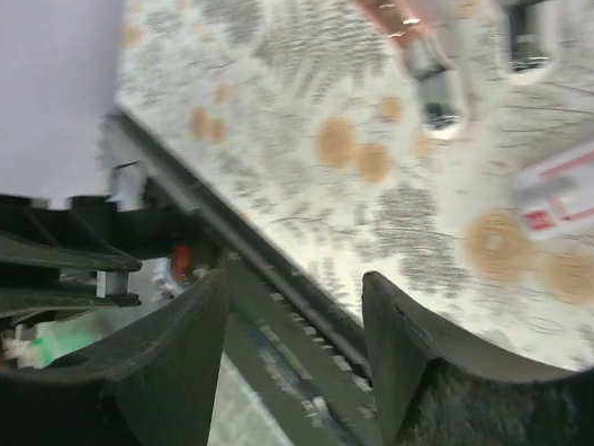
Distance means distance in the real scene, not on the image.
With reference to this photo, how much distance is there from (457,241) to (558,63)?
0.366 feet

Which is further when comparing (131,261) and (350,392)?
(350,392)

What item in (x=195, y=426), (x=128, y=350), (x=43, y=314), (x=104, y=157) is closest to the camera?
(x=128, y=350)

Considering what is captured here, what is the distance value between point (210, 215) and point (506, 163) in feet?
1.098

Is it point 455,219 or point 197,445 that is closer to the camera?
point 197,445

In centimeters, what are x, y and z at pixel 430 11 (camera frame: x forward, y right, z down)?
(27.6, 8.4, -13.2)

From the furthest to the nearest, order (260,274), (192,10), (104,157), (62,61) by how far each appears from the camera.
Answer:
1. (104,157)
2. (62,61)
3. (192,10)
4. (260,274)

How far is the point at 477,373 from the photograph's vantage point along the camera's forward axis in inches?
2.48

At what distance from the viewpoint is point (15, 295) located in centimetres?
19.1

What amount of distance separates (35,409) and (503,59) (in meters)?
0.269

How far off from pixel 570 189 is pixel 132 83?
59.7cm

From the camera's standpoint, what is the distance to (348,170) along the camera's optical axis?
338 mm

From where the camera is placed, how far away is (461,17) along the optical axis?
0.856 feet

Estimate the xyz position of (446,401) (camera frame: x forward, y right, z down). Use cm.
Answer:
(6.6, 2.2, 2.7)

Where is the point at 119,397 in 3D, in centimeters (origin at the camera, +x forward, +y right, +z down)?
(6.0, -2.4, 2.4)

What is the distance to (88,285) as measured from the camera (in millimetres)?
207

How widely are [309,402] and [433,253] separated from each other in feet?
0.625

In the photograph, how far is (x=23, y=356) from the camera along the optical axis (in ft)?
2.706

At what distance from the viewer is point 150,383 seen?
7.3cm

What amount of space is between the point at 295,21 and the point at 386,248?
0.204m

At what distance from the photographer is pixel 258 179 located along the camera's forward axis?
42.7cm

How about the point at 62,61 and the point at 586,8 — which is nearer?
the point at 586,8

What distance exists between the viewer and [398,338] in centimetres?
9.6
